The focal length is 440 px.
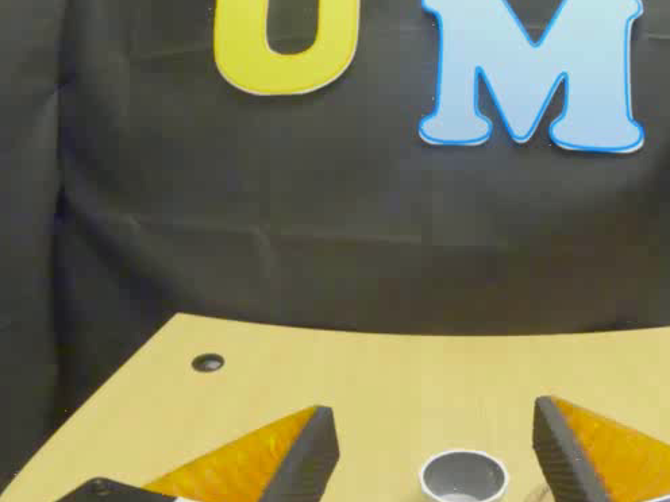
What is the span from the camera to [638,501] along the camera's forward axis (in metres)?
0.064

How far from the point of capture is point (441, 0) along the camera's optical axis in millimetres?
562

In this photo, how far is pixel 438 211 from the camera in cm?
69.3

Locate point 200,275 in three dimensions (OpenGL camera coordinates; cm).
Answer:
(-27.2, -6.0, -84.1)

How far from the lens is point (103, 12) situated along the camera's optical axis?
0.700 metres

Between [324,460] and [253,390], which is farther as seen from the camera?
[253,390]

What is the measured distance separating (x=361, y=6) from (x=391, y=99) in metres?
0.189

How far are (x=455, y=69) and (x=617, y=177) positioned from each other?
346mm

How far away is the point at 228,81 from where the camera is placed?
0.686 m

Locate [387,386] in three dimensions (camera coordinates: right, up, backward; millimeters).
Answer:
(72, -238, -633)

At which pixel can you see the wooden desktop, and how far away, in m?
(396, 390), 0.621 m

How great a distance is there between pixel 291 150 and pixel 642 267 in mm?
679

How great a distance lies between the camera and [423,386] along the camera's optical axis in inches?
24.58

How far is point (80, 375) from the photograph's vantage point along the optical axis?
100.4cm

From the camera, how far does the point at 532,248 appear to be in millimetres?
680

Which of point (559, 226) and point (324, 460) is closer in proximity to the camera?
point (324, 460)

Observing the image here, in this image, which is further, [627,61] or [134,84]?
[134,84]

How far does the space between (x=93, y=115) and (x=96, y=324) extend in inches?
21.86

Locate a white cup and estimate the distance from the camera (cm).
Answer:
[462, 493], 38.0 cm
